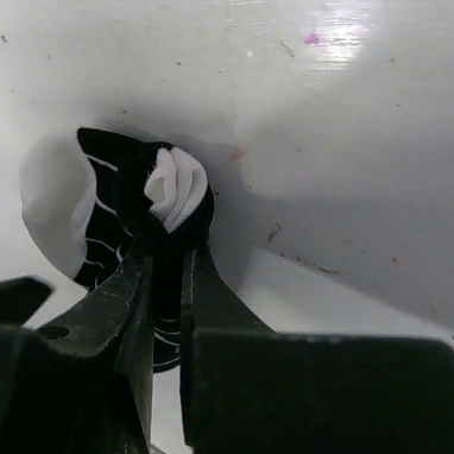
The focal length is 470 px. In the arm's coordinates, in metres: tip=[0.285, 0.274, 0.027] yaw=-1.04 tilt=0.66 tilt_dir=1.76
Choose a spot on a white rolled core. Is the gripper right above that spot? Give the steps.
White rolled core: at (178, 188)
Going straight down, the gripper lands at: (203, 217)
Error right in the image ~ 0.001 m
Error up in the image ~ 0.021 m
Image right, in the arm's axes = (cos(yaw), sin(yaw)) = (cos(-1.04), sin(-1.04)) = (0.506, -0.862)
Image up, in the arm's axes = (-sin(yaw), cos(yaw)) = (0.862, 0.506)
Move = error right * image right + error up * image up = 0.001 * (0.506, -0.862) + 0.021 * (0.862, 0.506) = (0.019, 0.010) m
Goal = tip + move = (0.285, 0.274) + (0.019, 0.010) = (0.304, 0.284) m
Distance to move = sqrt(0.019**2 + 0.010**2) = 0.021 m
Lined up (within 0.02 m)? 0.021 >= 0.02, so no
